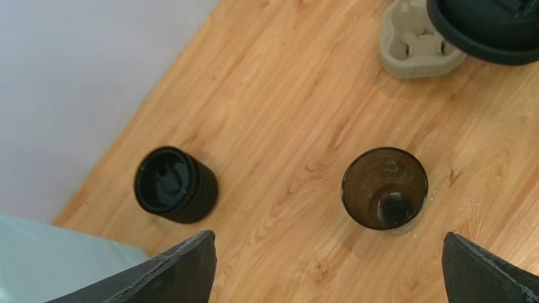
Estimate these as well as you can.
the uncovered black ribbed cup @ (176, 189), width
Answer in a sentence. A grasp on the uncovered black ribbed cup @ (176, 189) requires a jaw opening of about 106 mm.
